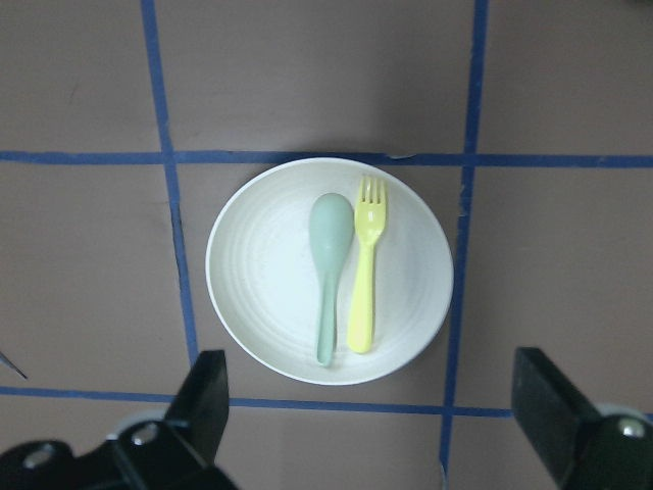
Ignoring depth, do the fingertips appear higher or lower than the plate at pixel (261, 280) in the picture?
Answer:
lower
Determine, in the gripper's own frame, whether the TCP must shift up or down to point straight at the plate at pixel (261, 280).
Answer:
down
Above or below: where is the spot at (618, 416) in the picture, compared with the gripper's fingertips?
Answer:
below
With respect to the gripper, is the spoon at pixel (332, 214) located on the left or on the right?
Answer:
left
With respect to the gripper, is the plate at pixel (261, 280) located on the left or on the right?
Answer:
left
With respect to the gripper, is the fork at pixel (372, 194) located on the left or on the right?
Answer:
right
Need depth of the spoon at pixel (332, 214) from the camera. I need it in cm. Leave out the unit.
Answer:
38.5
